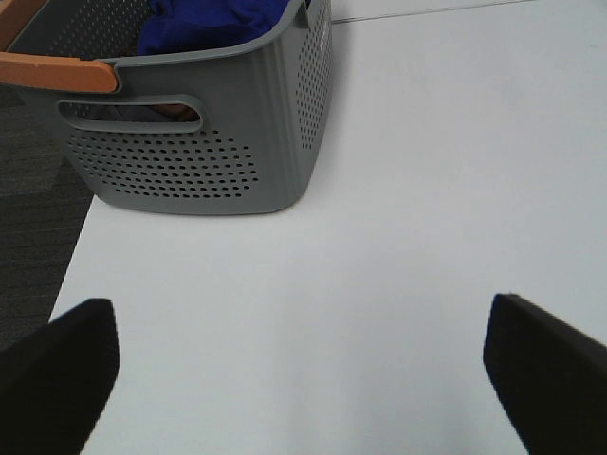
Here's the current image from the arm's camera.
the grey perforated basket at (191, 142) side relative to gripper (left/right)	left
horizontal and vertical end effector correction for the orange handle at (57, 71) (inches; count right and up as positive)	[-7, 2]
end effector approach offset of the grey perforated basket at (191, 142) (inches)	11
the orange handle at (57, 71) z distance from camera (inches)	13
